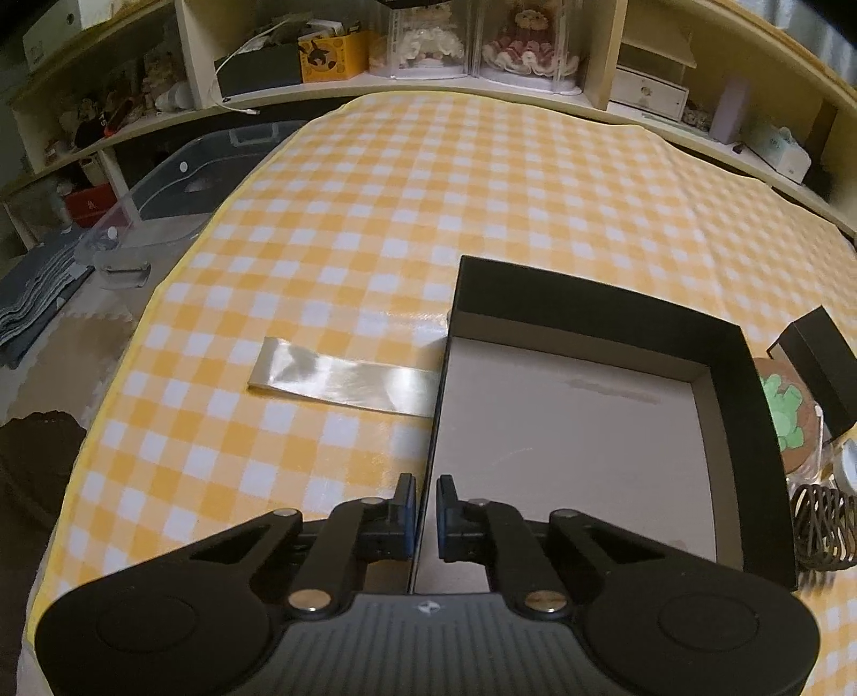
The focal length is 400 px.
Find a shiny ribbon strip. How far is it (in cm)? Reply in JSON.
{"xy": [290, 368], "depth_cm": 23.7}
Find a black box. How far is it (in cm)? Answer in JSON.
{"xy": [623, 407], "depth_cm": 24.2}
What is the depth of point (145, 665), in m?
0.04
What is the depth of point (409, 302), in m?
0.27
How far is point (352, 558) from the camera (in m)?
0.07
